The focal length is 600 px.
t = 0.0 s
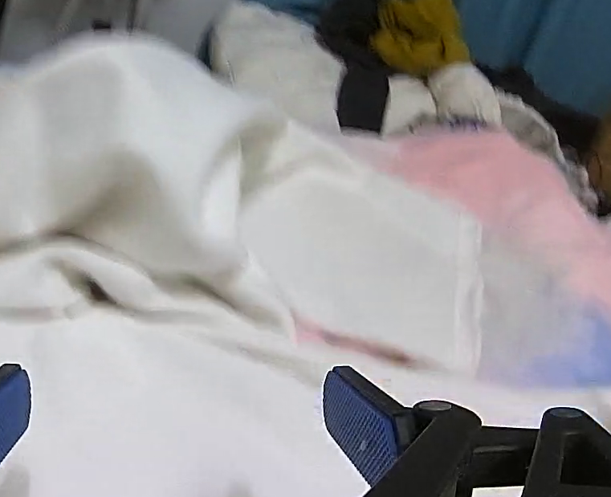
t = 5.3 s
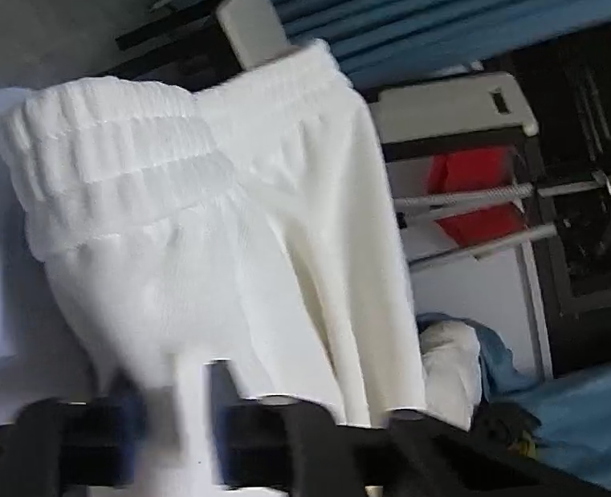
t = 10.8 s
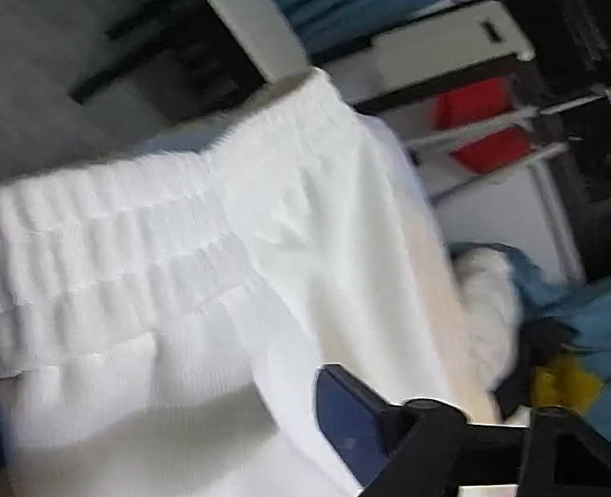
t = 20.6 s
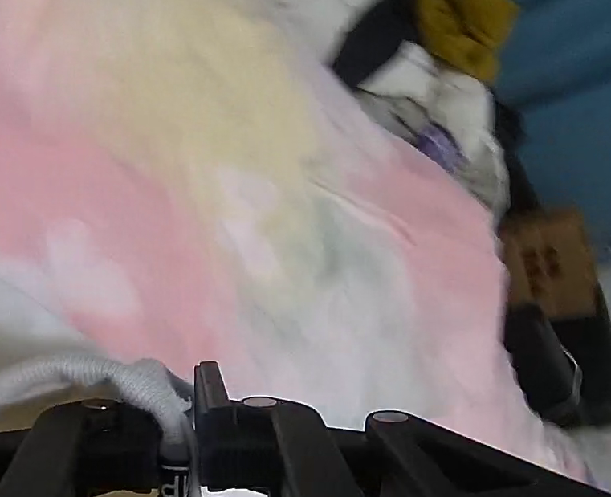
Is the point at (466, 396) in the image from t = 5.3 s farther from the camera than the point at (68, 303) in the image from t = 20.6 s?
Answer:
yep
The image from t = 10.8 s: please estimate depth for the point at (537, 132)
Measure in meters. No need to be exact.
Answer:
about 1.57m
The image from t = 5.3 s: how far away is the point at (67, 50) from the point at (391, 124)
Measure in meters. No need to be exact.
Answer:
about 0.82m
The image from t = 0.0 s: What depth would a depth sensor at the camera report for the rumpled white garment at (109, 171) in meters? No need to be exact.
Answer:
about 0.28m
